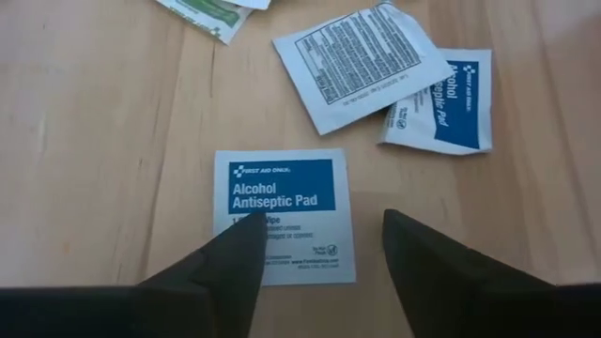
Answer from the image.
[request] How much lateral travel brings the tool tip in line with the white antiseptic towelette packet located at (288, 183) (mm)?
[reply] Left: 14 millimetres
